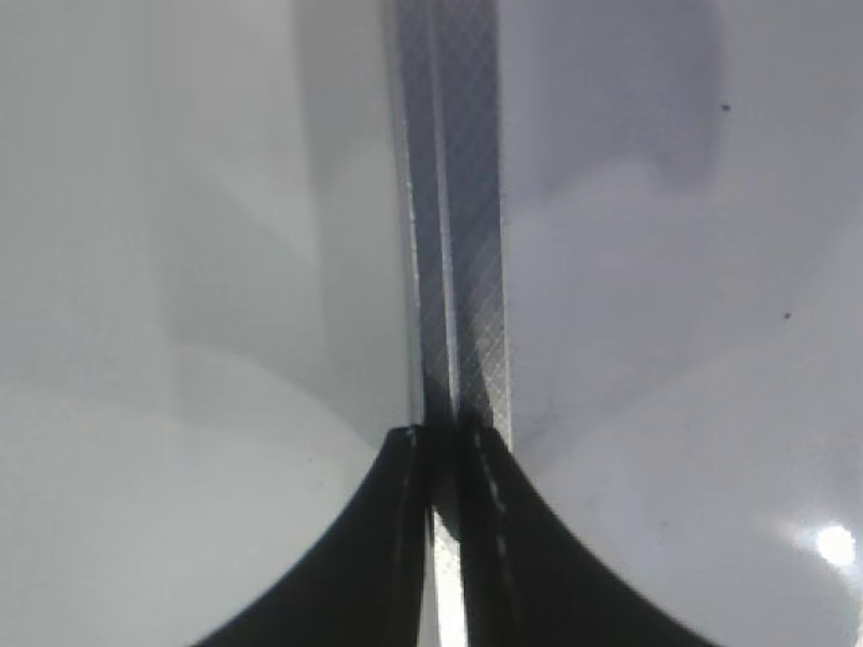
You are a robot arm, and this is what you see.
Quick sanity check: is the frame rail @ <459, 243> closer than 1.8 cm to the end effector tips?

No

